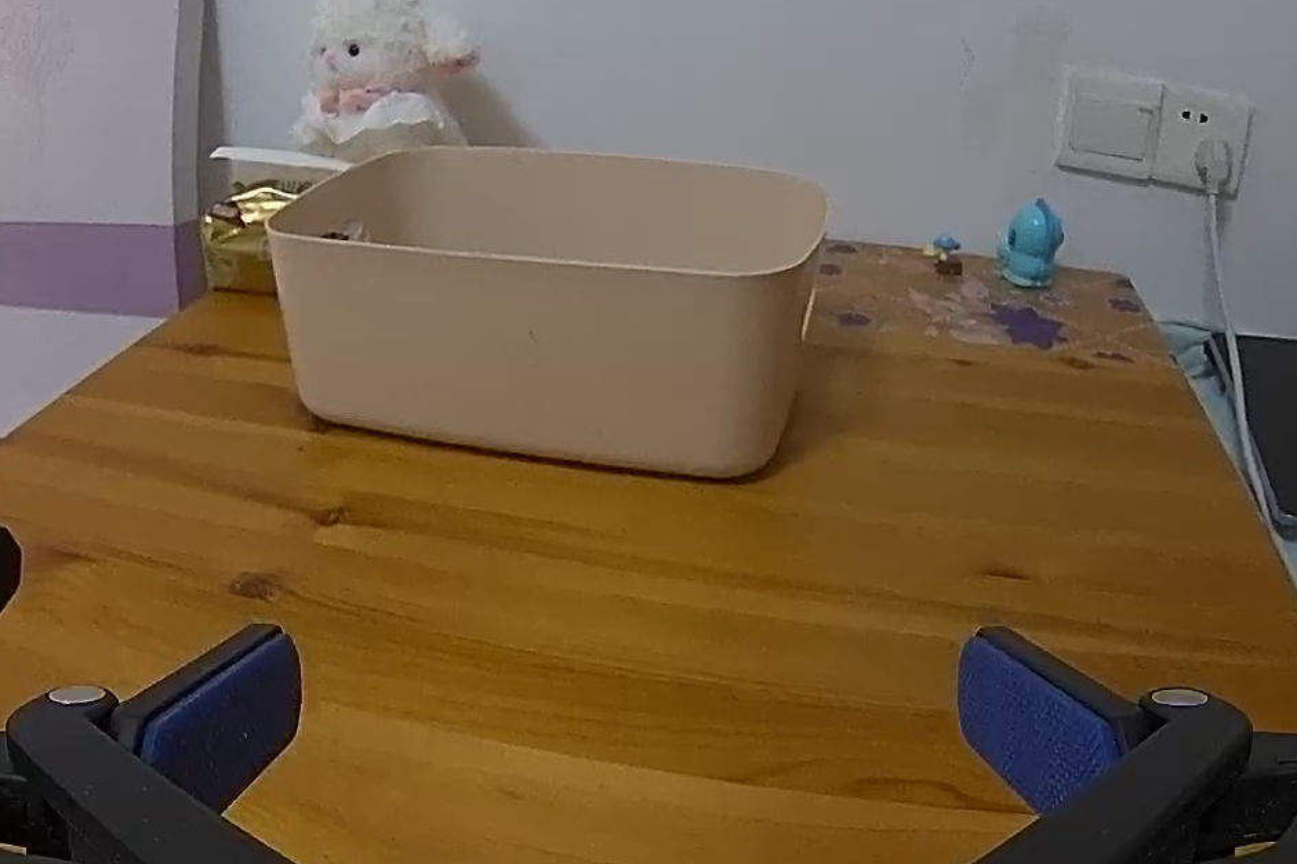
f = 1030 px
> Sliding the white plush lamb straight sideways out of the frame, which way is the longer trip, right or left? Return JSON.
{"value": "right"}
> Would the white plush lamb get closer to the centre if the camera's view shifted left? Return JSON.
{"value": "yes"}
